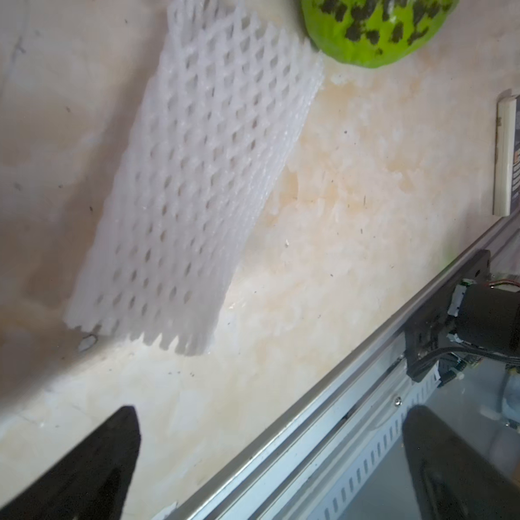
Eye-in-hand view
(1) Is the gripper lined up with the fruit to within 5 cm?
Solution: Nope.
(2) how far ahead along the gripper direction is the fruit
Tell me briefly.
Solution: The fruit: 9.8 cm.
